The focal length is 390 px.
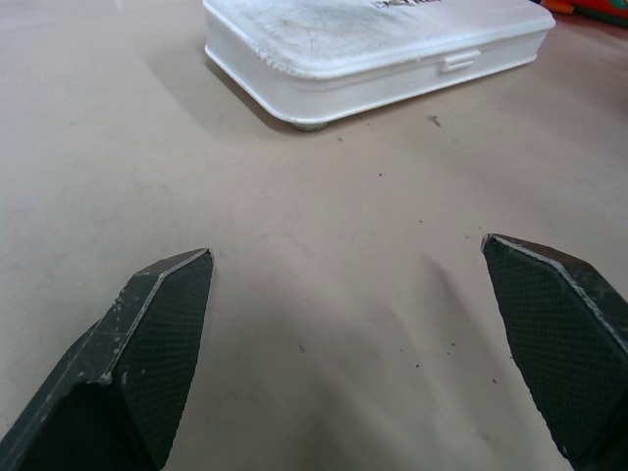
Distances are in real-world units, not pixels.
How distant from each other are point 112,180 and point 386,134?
11.9cm

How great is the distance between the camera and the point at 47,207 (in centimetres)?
13.0

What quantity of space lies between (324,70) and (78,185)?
0.103 meters

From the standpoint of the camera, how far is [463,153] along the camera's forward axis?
0.587ft

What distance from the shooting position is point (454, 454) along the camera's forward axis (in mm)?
94

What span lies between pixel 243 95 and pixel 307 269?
0.112 metres

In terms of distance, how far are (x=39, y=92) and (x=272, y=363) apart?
0.171m

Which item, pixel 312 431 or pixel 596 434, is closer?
pixel 596 434

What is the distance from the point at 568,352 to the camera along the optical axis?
0.220ft

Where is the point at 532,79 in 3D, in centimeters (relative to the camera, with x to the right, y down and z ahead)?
(13.8, -10.0, 24.3)

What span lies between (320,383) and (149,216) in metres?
0.080

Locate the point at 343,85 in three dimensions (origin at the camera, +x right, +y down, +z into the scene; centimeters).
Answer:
(1.2, -6.4, 16.3)

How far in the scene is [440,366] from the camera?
0.357 ft

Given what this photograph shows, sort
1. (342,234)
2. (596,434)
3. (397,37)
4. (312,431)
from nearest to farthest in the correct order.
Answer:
1. (596,434)
2. (312,431)
3. (342,234)
4. (397,37)

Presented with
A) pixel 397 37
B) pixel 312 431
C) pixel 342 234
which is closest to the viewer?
pixel 312 431

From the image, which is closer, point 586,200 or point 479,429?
point 479,429

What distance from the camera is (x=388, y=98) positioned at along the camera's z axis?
0.188 m

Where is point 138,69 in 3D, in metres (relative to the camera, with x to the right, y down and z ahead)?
(-0.092, -0.088, 0.200)

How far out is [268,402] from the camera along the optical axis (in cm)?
9.6

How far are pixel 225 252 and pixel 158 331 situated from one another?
0.058 m

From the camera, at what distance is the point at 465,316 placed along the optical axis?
0.394ft

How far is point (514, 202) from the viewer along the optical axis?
0.517ft

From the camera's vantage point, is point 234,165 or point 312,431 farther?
point 234,165
